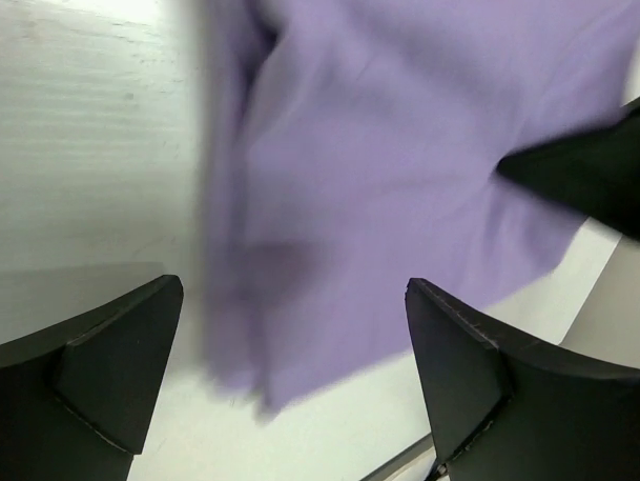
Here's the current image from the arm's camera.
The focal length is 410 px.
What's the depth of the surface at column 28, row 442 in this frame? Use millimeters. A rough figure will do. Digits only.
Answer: 69
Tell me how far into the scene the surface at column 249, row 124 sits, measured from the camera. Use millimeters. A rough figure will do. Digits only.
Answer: 149
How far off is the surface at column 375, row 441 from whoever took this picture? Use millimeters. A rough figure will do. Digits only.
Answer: 389
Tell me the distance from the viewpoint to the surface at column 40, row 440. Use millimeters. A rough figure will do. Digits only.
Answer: 72
